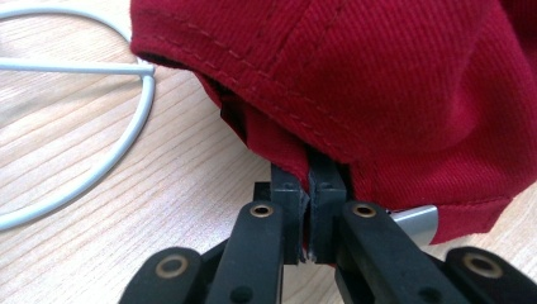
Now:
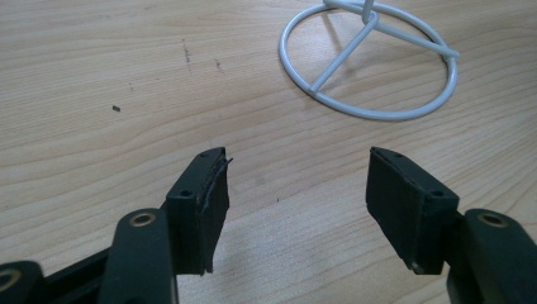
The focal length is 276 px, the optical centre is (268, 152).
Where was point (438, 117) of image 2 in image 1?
[107, 188]
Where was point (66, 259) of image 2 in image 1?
out of view
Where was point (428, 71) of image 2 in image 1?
[114, 105]
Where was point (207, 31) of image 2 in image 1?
out of view
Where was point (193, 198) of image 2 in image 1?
on the gripper
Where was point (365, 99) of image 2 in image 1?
out of view
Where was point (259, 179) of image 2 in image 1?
out of view
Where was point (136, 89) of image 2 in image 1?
out of view
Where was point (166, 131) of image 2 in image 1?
out of view
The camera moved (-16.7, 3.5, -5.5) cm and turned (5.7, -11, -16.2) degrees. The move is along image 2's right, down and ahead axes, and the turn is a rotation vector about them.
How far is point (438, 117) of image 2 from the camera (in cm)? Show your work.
Same point in image 1: (107, 188)
Lens distortion: small
Without the rotation = (107, 188) rotated by (-5.7, 11, 16.2) degrees = (163, 176)
Shift in x = 163 - 438 = -275 px
Pixels from centre = 163 - 268 = -105 px
Depth = (focal length * move right - pixels from centre * move ahead) / shift = (276 * (-16.7) - (-105) * (-5.5)) / (-275) = (-4609.2 - 577.5) / (-275) = -5186.7 / (-275) = 18.9 cm
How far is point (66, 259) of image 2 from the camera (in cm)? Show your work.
Same point in image 1: out of view, so can't triangulate
Depth: about 13.2 cm
